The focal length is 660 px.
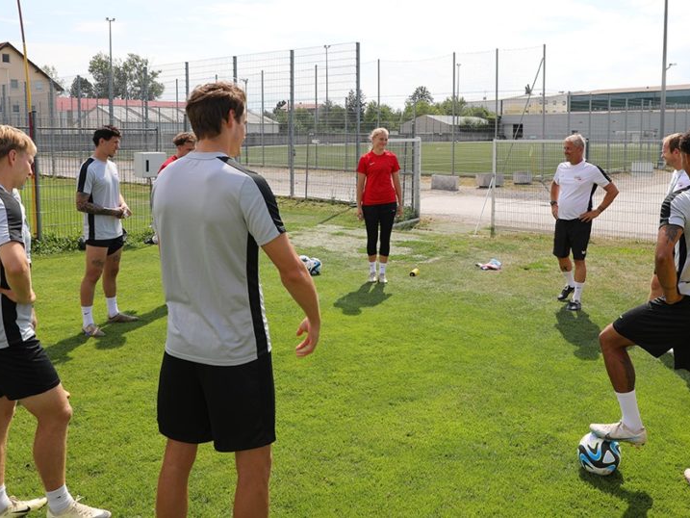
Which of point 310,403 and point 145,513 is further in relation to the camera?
point 310,403

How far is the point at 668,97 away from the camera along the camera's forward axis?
65119 mm

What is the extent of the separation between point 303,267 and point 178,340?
58 centimetres

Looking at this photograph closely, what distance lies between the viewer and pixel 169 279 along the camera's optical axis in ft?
8.84

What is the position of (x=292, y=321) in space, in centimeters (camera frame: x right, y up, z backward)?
(-57, -67, -718)

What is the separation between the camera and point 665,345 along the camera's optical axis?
11.7ft

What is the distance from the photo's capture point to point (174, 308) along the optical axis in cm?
272

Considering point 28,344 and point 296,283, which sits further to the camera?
point 28,344

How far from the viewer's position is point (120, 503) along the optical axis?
3.66 m

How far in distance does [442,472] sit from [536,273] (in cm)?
607

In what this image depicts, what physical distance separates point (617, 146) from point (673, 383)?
32819mm

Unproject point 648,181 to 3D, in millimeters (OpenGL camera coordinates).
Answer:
(8812, 2254, -18576)

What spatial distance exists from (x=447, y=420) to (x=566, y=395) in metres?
1.05

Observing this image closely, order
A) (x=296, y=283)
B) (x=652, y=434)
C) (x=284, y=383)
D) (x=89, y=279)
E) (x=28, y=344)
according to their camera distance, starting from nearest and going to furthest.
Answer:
(x=296, y=283) < (x=28, y=344) < (x=652, y=434) < (x=284, y=383) < (x=89, y=279)

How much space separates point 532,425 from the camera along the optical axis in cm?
446

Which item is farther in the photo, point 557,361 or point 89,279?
point 89,279

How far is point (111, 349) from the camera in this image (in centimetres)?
632

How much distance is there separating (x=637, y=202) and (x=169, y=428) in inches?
584

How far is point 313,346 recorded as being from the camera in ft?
9.07

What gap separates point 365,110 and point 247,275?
18239 millimetres

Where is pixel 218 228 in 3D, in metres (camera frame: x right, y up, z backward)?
(-0.47, 0.11, -2.51)

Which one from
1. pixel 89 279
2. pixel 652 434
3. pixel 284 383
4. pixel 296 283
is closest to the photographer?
pixel 296 283

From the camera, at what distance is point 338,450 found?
417 cm
